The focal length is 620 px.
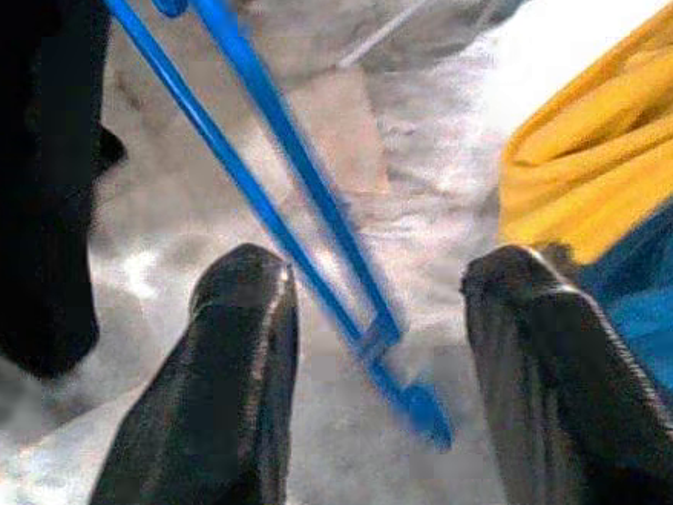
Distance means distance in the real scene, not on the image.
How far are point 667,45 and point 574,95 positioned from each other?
13.5cm

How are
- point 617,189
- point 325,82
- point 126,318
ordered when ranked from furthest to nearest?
point 325,82 > point 126,318 > point 617,189

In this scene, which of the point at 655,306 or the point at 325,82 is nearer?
the point at 655,306

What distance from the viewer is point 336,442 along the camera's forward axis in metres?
0.909

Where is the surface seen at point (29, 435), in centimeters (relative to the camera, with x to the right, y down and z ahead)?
(-37.6, 22.5, 75.3)

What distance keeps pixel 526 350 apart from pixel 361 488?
2.915 feet

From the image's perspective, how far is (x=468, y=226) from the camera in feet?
3.949

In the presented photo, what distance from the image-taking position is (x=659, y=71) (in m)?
0.734

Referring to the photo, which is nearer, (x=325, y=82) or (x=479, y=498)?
(x=479, y=498)

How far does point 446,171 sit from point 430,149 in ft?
0.182

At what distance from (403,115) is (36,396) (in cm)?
84.1

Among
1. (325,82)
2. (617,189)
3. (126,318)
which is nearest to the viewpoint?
(617,189)

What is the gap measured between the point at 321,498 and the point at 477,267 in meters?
0.844

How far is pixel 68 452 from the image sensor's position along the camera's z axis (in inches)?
29.93

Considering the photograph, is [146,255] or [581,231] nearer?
[581,231]

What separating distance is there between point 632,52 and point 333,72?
58.7 cm

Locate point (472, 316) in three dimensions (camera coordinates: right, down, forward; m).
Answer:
(0.022, 0.010, 0.098)

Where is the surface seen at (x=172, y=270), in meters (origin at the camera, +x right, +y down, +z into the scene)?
(-0.243, 0.029, 0.914)

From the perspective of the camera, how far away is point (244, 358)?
6.7 cm

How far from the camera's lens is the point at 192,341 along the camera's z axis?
7.1 cm

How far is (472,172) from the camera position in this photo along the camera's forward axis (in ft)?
4.168

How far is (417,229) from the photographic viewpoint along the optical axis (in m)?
1.146

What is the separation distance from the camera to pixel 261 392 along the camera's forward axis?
0.064m
